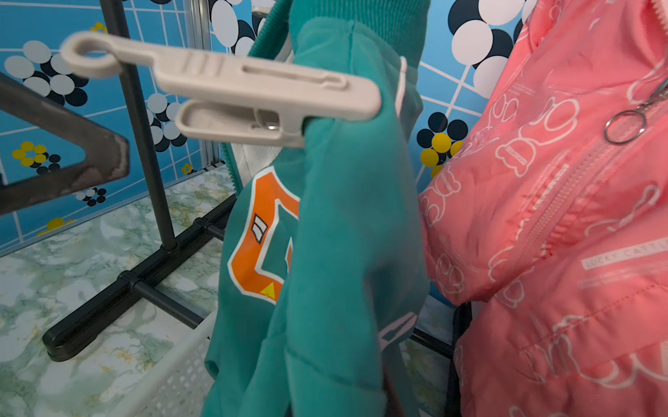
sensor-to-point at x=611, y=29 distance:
7.4 inches.
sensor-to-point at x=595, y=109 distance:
7.5 inches.
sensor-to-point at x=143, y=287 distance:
18.9 inches.
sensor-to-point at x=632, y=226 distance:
6.0 inches.
